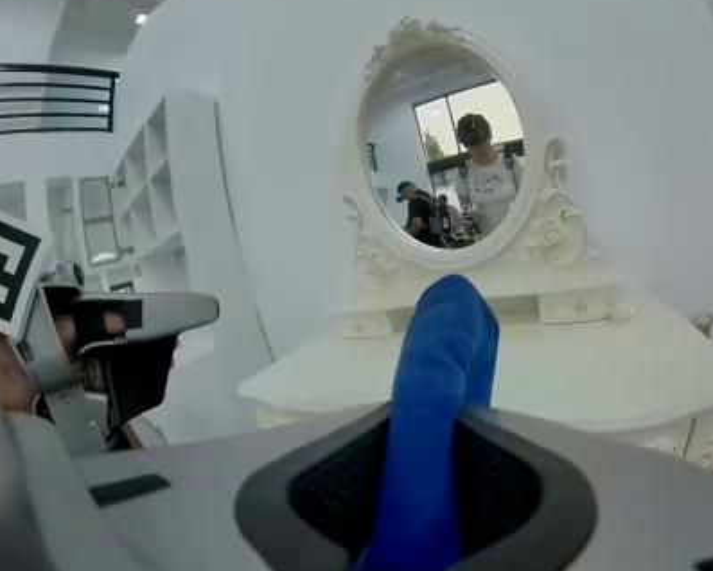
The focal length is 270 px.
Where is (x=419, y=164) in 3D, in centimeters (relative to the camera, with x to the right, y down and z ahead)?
(16.6, -34.0, 69.9)

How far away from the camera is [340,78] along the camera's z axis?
727 millimetres

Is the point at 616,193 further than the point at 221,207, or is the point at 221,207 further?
the point at 221,207

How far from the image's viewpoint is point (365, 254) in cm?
80.8

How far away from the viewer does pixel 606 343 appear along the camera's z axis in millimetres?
343

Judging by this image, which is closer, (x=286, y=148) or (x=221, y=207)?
(x=286, y=148)

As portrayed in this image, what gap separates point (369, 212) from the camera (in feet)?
2.51

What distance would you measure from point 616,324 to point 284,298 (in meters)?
1.09

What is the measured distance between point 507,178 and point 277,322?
1.04 metres

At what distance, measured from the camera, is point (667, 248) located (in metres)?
0.37

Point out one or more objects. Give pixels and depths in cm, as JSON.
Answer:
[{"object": "blue cloth", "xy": [440, 374], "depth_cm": 9.5}]

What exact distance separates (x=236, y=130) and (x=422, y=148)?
86.2cm

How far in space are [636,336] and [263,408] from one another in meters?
0.80

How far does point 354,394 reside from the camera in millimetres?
481

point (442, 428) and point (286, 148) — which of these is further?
point (286, 148)

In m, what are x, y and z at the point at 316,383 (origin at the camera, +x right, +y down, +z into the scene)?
(-0.086, 0.204, 0.568)

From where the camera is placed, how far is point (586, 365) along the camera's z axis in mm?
319

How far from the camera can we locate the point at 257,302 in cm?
124.1
